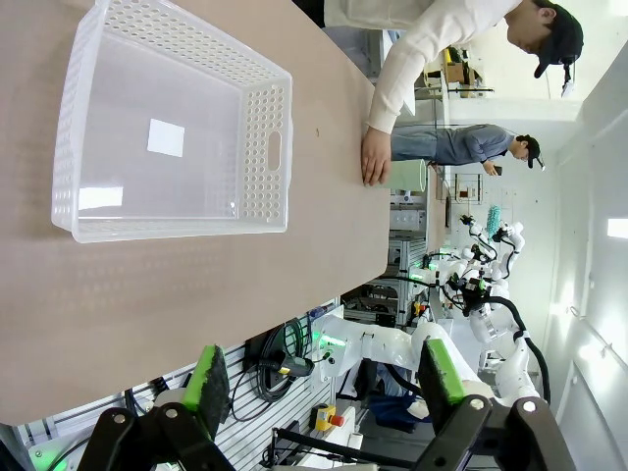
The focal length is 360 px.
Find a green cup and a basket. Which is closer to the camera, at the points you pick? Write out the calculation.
Green cup: at (408, 174), depth ≈ 91.9 cm
Basket: at (175, 128), depth ≈ 36.9 cm
Depths: 36.9 < 91.9
Answer: basket
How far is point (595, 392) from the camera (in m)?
2.468
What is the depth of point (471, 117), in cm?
386.0
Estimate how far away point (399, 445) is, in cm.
299.0
